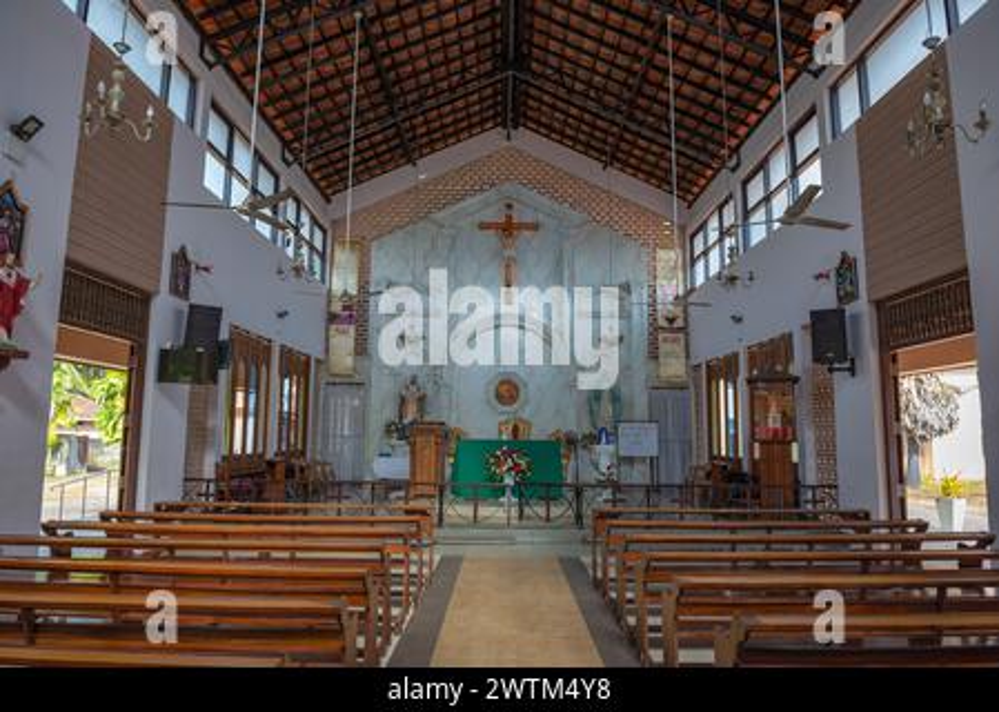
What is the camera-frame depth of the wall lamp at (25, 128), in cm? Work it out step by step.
Edge pixels: (16, 137), (38, 116)
True span parallel to the image plane ~ 23.8 cm
Span in the image = sqrt((38 - 16)**2 + (137 - 116)**2) = 30 px
Focal length ~ 660 px
Depth = focal length * true span / span in the image = 660 * 23.8 / 30 = 523.6 cm
